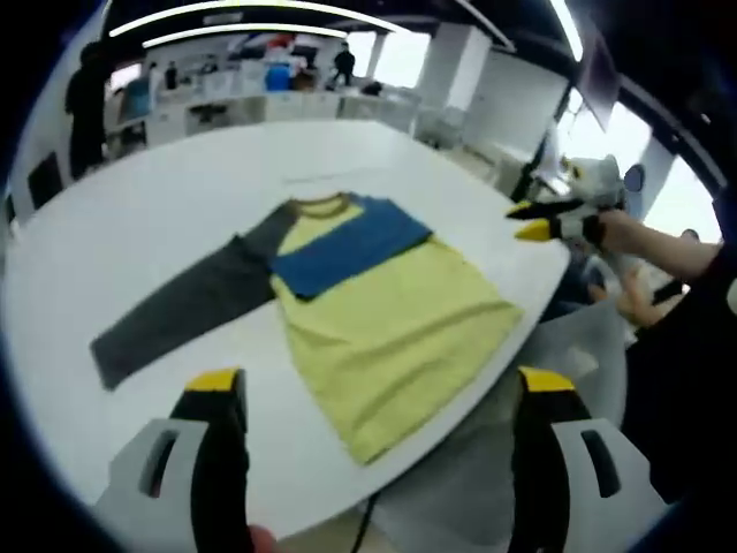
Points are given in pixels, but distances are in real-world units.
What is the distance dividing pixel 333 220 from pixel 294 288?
0.18 metres

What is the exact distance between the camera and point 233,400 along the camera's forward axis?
2.79 inches

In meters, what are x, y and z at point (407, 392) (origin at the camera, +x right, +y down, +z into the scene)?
(0.034, 0.142, 0.259)

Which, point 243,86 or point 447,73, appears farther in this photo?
point 447,73

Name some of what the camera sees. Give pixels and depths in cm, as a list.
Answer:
- gray sleeve [184,305]: 25.3 cm

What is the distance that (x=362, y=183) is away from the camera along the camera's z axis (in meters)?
0.59

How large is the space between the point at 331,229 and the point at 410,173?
1.371 ft

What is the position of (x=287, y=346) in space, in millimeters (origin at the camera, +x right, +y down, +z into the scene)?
(-107, 89, 266)

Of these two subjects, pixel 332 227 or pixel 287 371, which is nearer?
pixel 287 371

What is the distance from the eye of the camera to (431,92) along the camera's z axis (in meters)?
3.49

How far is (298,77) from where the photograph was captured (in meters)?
1.76

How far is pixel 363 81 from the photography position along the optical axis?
294.7 cm

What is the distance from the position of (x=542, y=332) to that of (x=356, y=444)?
37.1 cm

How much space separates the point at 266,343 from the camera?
0.855 feet

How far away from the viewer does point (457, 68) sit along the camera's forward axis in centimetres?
289.1

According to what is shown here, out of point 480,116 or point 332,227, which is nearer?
point 332,227

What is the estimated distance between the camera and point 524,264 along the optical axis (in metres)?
0.52

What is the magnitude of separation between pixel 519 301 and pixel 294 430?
439 mm
